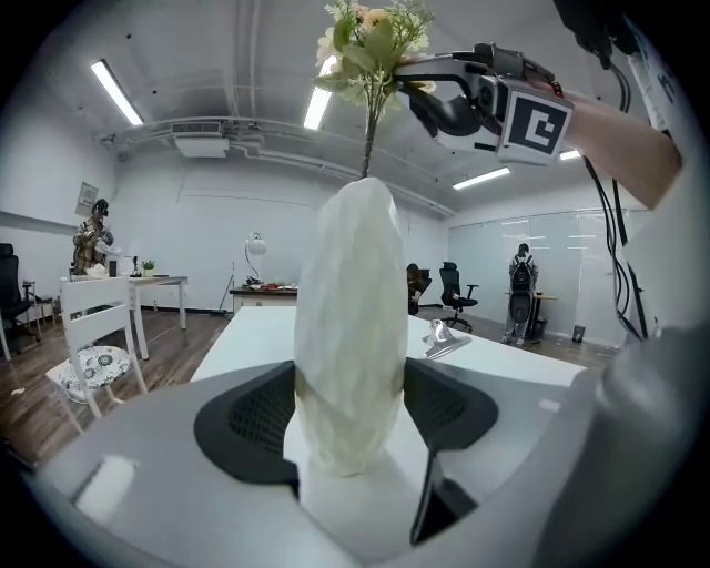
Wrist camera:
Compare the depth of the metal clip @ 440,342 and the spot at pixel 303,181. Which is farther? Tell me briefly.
I think the spot at pixel 303,181.

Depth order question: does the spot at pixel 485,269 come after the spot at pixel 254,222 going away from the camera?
yes

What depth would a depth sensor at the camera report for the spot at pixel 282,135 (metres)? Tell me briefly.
The spot at pixel 282,135 sits about 2.18 meters away.

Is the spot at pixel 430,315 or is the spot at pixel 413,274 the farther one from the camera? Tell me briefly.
That would be the spot at pixel 430,315.

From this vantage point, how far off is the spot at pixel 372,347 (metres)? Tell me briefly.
Close to 0.08 meters.

